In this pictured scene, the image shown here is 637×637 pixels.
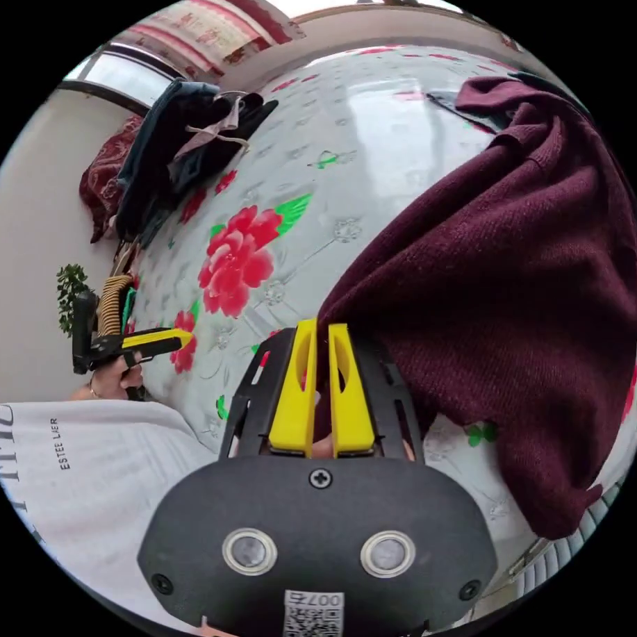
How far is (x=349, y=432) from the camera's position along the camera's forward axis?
0.061 metres

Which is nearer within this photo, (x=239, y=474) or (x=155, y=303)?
(x=239, y=474)

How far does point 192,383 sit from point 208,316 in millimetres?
142

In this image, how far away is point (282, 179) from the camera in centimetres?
30.6

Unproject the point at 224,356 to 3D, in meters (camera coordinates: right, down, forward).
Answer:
(-0.153, 0.061, 0.291)

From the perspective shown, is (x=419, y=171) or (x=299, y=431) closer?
(x=299, y=431)

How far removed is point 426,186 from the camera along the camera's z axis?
0.632 feet

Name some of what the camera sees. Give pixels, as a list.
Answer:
- burgundy knitted sweater [507,279]

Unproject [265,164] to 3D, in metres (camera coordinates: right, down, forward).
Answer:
(-0.117, -0.344, 0.347)

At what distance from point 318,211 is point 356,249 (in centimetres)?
9.1

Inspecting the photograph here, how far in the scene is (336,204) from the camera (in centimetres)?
24.3

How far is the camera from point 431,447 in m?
0.143

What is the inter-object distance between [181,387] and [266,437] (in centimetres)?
41.2

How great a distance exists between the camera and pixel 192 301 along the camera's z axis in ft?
1.200

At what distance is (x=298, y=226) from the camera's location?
0.265 metres

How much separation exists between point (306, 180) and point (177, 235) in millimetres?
485

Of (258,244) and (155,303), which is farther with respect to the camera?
(155,303)

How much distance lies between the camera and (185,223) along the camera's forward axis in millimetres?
482
